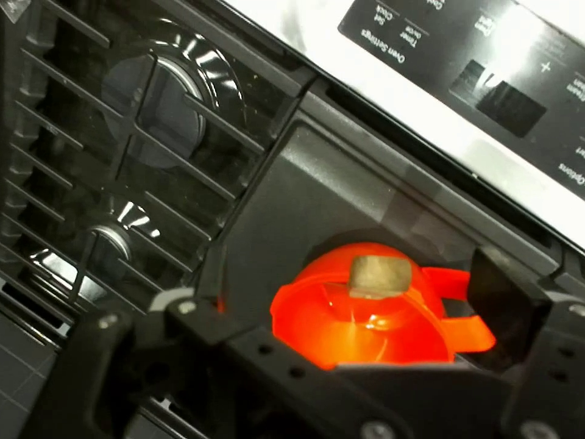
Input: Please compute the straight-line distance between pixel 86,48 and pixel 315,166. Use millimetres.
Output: about 238 mm
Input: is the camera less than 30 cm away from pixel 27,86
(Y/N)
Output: N
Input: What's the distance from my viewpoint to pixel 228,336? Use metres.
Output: about 0.096 m
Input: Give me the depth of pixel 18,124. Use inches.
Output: about 18.0 in
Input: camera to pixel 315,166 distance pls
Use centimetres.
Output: about 37.9 cm
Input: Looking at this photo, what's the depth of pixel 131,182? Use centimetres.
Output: about 46.0 cm
